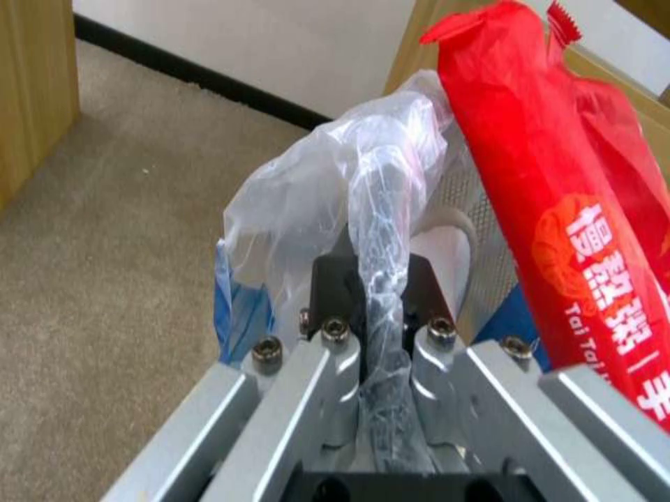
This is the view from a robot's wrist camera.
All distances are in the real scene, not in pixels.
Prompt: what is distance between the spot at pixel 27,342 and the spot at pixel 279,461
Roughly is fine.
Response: approx 22 inches

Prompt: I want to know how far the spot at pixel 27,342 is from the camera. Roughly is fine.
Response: The camera is 18 inches from the spot at pixel 27,342.

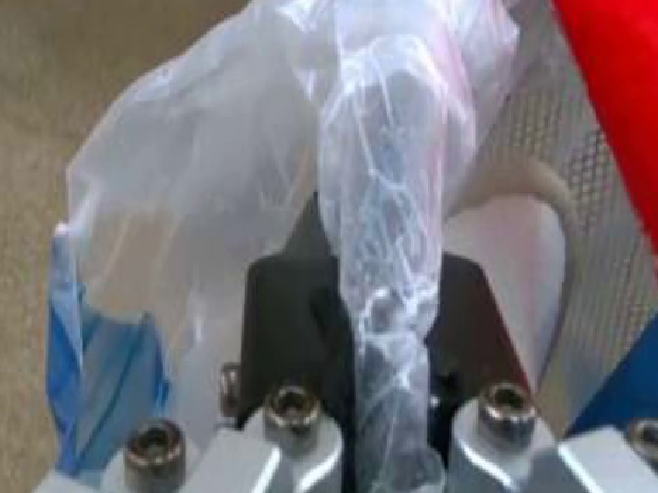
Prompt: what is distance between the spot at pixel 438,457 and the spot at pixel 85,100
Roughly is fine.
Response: approx 29 inches

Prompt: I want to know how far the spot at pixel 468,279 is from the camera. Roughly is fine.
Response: The camera is 5 inches from the spot at pixel 468,279.

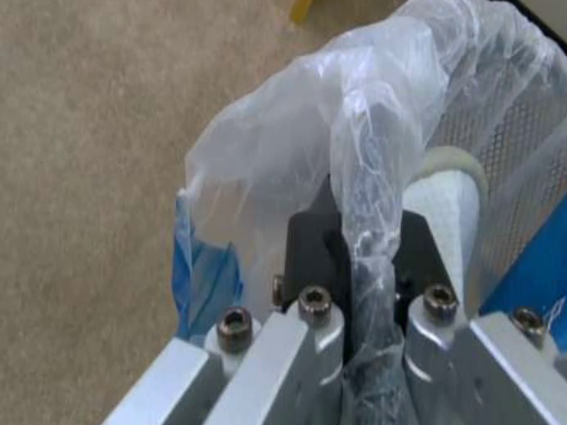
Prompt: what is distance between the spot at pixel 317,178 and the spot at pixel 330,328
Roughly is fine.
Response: approx 2 inches

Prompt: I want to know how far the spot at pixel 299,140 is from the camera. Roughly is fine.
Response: The camera is 6 inches from the spot at pixel 299,140.

